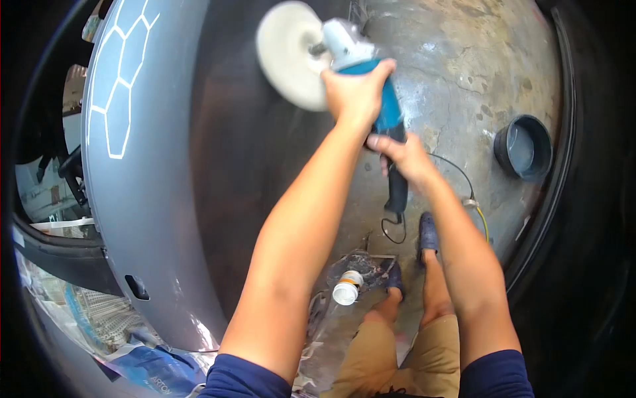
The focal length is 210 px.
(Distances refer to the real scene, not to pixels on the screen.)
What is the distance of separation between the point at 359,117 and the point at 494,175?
0.93 metres

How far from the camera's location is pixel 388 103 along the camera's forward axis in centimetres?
29.2

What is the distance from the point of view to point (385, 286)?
1.05 metres

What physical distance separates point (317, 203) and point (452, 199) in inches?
8.50

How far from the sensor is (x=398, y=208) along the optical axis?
1.342 feet

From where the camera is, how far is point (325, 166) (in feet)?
0.83

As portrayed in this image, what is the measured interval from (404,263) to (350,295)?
0.43 metres

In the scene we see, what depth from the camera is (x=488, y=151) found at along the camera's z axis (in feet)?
2.40

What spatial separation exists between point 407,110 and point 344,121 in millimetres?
774

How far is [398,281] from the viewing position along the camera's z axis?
987 millimetres

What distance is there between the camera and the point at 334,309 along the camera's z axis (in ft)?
4.00

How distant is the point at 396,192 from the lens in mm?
395

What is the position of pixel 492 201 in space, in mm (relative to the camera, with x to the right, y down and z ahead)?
(837, -4, 766)

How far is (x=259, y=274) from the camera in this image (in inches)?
8.62

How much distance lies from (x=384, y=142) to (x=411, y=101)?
73.8 centimetres

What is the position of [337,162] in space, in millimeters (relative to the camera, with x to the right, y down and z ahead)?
(15, -51, 255)

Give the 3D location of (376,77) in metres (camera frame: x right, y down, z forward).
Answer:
(0.074, -0.179, 0.247)
